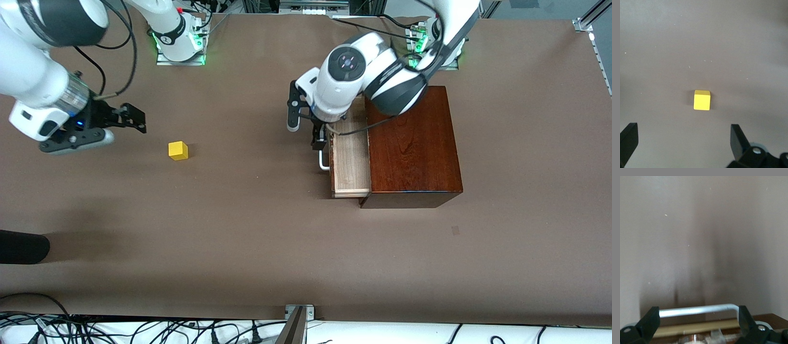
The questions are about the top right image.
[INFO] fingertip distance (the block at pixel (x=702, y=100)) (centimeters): 33.1
